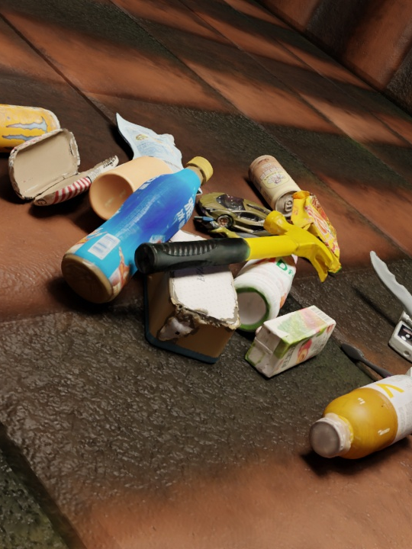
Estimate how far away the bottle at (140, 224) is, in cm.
75.4
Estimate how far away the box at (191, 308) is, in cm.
77.9
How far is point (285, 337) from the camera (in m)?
0.789
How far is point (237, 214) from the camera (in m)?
1.035
